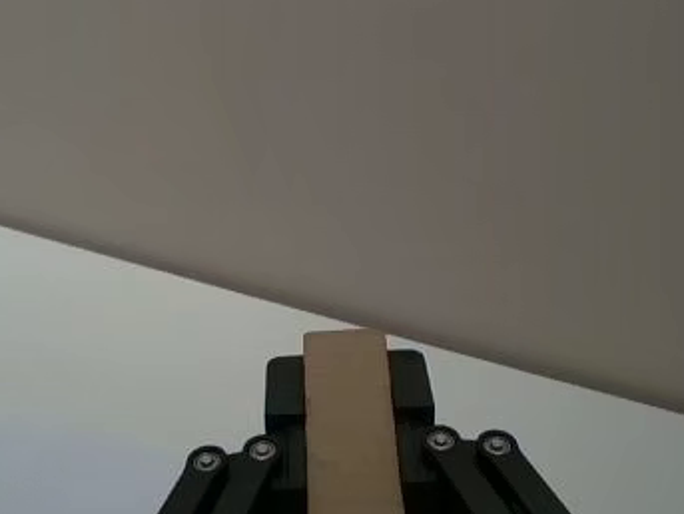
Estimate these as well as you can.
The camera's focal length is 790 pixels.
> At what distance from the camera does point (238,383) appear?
Approx. 424 mm
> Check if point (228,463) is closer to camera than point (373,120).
Yes
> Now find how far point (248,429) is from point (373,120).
Approx. 169 mm
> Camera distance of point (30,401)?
Approx. 396 mm
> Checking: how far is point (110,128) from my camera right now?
Approx. 450 mm
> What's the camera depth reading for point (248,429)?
Approx. 399 mm
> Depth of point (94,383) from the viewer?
Approx. 411 mm
